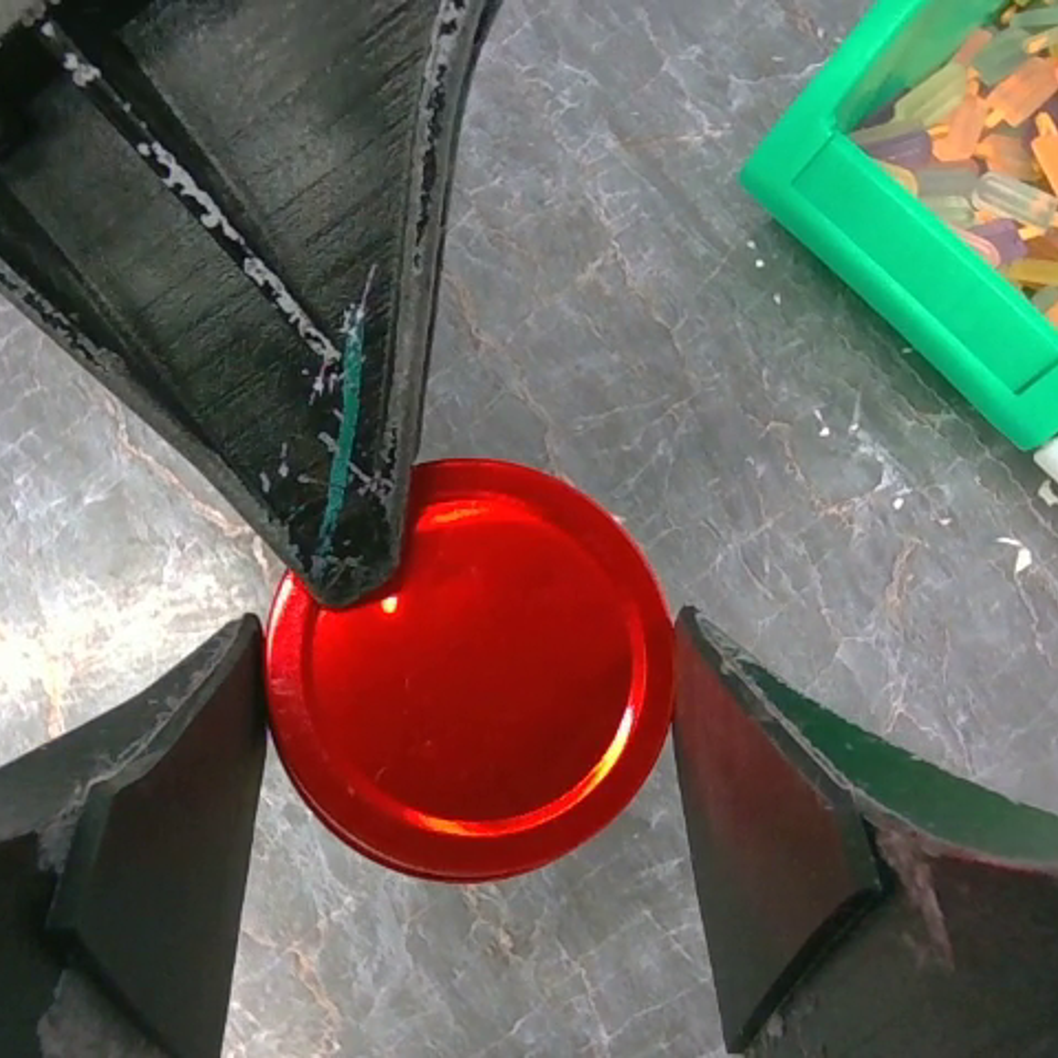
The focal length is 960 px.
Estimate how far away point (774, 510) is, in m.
0.288
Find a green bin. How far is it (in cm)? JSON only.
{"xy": [1030, 380], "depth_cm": 26.7}
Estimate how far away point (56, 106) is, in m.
0.106
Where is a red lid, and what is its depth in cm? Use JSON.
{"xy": [466, 693], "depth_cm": 13.8}
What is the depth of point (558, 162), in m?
0.315
